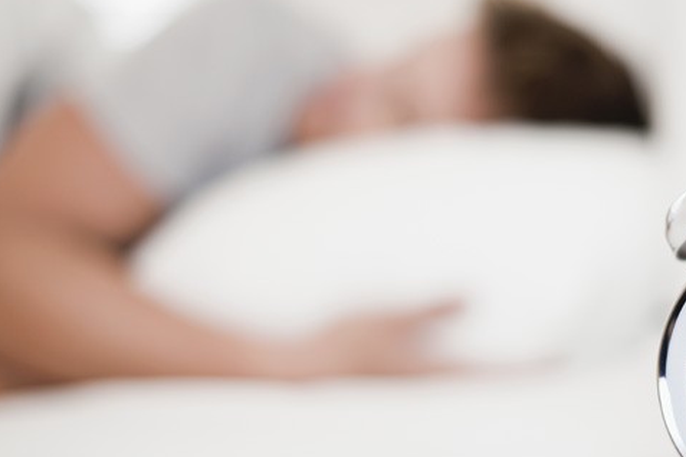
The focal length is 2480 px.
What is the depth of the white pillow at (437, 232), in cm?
135.5
